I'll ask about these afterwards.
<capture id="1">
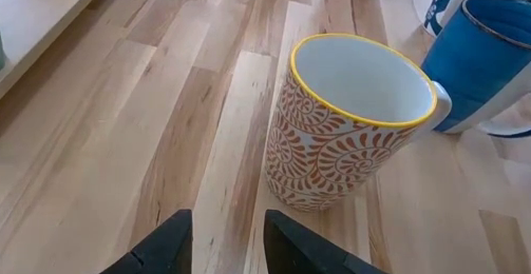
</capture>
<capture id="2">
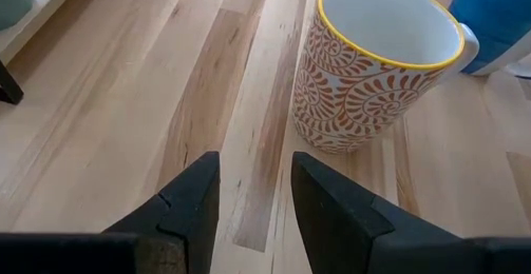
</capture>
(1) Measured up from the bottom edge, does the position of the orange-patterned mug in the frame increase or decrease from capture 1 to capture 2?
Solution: Increase
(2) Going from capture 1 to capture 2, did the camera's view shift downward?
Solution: Yes
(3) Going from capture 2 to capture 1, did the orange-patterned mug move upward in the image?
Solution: No
